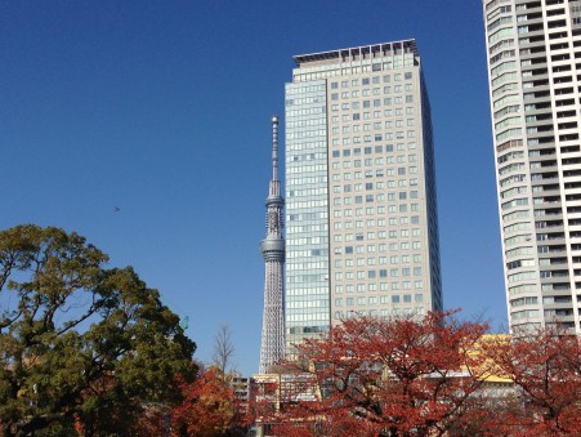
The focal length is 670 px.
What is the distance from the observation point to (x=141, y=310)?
111 feet

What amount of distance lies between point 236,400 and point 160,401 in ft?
78.5

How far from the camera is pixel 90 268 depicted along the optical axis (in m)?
33.5

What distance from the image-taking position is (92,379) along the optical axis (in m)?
32.1

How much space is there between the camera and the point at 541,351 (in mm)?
40666

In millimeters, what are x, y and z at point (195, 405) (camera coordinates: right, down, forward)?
(-6648, 13038, 46681)

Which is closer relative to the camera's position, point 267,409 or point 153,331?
point 153,331

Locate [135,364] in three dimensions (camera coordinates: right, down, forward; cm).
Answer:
(-738, 697, 3195)

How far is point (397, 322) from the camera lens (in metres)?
35.8

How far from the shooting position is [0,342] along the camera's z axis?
103ft

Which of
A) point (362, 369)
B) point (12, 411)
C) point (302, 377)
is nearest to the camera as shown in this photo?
point (12, 411)

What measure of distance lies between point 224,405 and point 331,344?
1762 cm

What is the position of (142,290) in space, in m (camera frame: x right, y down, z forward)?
(-7.59, 3.71, 34.33)

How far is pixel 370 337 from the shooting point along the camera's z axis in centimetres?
3667

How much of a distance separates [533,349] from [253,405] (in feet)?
63.2

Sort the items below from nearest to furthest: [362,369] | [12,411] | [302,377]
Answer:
[12,411], [362,369], [302,377]

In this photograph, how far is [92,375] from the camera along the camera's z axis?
32.2 m

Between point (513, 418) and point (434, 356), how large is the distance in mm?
9074

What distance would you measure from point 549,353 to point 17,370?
28721mm

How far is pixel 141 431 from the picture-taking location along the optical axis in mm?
54563

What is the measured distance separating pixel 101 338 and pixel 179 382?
7.76 metres

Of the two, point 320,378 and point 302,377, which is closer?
point 320,378

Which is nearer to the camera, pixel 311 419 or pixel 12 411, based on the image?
pixel 12 411
